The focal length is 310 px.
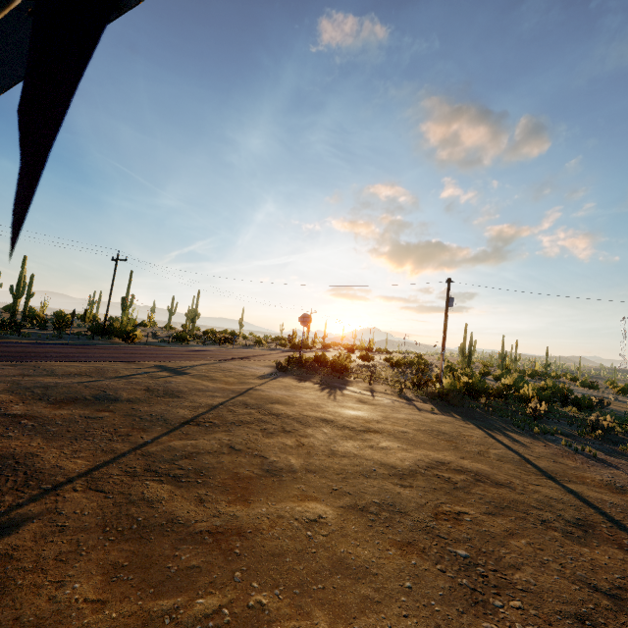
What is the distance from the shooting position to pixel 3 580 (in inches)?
138

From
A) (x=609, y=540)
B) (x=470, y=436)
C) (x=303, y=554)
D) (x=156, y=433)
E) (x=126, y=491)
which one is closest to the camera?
(x=303, y=554)

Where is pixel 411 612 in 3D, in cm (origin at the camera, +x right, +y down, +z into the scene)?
(118, 361, 380)

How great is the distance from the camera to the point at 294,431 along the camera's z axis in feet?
32.8

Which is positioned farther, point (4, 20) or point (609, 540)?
point (609, 540)

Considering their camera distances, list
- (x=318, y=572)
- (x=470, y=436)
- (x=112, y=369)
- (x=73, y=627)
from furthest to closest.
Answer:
(x=112, y=369)
(x=470, y=436)
(x=318, y=572)
(x=73, y=627)

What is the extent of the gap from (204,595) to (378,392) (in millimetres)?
17666

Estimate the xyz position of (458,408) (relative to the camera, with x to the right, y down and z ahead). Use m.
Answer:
(8.51, 5.56, 18.45)

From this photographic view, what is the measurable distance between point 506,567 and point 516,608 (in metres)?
0.87

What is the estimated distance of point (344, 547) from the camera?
15.9 feet

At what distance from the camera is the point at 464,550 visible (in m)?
5.12

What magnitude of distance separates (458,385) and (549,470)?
12.6 meters

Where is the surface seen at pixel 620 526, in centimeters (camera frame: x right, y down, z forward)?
(646, 447, 661)

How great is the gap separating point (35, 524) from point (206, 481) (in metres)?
2.60

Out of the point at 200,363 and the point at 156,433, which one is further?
the point at 200,363

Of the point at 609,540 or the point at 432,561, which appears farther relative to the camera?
the point at 609,540

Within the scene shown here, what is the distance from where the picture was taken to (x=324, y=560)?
177 inches

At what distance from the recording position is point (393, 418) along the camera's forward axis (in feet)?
44.5

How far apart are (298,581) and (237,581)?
30.5 inches

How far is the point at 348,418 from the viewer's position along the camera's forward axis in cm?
1227

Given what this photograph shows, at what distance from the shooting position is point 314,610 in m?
3.66

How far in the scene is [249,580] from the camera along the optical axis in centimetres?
397

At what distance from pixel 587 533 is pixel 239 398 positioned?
10.9 metres
